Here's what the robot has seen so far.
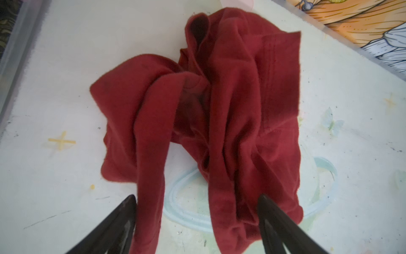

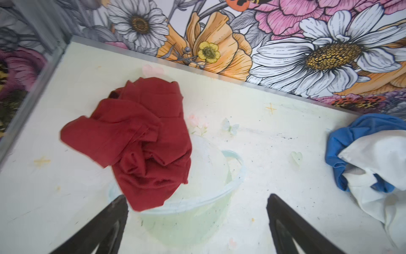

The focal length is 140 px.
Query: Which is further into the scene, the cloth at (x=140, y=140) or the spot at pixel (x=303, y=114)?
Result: the spot at pixel (x=303, y=114)
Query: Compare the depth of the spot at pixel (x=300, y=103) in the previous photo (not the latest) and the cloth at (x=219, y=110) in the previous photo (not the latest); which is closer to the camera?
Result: the cloth at (x=219, y=110) in the previous photo (not the latest)
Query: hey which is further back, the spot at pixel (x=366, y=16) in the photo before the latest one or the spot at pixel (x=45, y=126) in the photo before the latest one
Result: the spot at pixel (x=366, y=16) in the photo before the latest one
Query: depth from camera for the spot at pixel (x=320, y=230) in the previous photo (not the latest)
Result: 22.4 centimeters
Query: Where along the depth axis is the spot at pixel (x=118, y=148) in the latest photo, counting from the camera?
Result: 19.9 centimeters
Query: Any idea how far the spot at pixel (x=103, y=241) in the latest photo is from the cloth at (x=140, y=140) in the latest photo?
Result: 15.5 centimeters
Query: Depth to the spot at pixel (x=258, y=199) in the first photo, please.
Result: 9.7 centimeters
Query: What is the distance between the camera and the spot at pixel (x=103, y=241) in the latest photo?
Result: 7.6 centimeters
